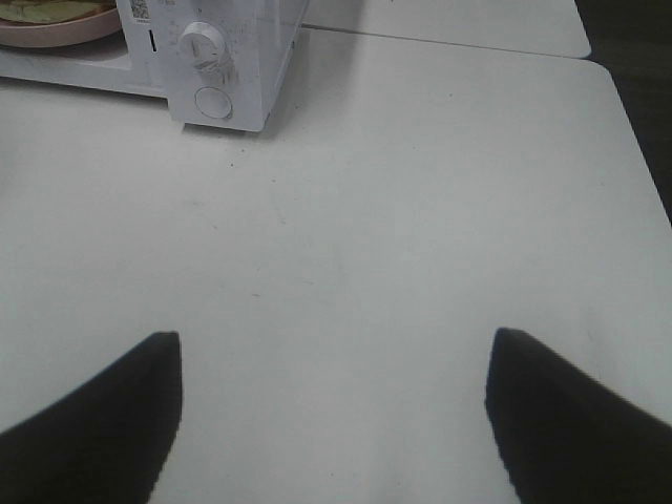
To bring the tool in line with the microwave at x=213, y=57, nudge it left.
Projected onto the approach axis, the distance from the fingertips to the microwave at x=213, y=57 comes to 14.8 in.
